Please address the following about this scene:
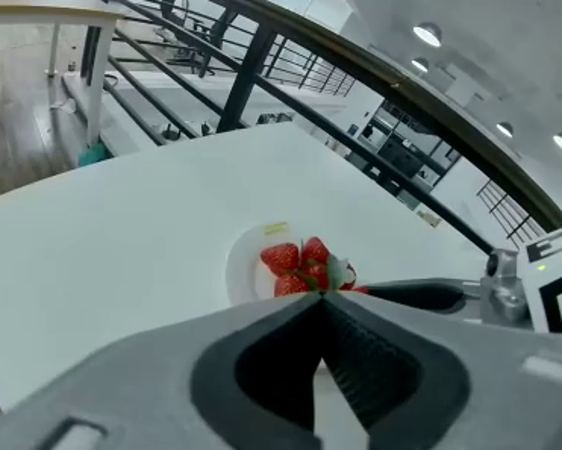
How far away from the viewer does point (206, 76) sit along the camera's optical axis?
7.952 ft

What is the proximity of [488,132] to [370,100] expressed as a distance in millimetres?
4214

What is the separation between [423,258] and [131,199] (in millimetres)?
457

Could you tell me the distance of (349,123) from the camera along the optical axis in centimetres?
713.1

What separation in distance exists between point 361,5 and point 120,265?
540.9cm

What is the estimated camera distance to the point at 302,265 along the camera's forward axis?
216mm

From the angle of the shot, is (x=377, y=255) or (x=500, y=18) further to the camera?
(x=500, y=18)

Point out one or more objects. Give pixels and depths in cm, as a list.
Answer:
- small white plate [244,262]: 20.9 cm

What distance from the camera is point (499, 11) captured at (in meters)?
1.69

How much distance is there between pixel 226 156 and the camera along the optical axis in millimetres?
319

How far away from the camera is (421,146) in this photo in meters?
6.75

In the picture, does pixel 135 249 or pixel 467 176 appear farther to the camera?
pixel 467 176

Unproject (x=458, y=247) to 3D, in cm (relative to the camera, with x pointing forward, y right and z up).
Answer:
(50.1, 46.1, -7.8)

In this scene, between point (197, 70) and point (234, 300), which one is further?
point (197, 70)

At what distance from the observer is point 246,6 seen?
52.9 centimetres

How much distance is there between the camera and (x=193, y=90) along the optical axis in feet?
2.67

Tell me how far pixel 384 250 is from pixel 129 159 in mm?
371

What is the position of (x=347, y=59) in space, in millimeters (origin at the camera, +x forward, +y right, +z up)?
(481, 164, 430)
